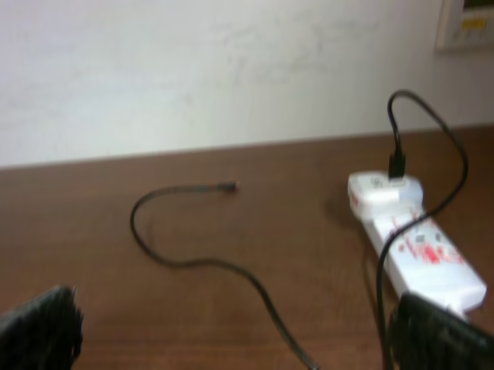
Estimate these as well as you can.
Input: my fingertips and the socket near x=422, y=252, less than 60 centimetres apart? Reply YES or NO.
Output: YES.
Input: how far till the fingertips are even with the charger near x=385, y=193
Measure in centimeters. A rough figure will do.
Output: Roughly 24 centimetres.
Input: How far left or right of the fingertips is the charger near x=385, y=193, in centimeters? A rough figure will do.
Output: Right 15 centimetres.
